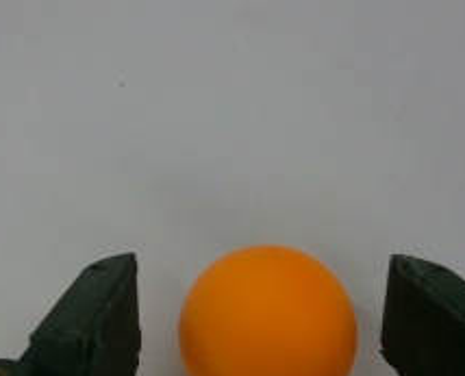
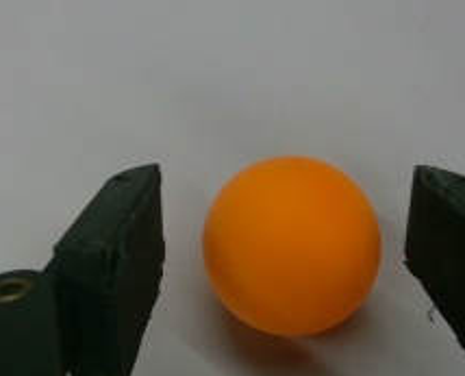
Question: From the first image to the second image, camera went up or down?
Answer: Down.

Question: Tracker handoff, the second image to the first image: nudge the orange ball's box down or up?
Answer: Down.

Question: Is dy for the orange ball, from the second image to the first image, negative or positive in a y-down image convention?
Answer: Positive.

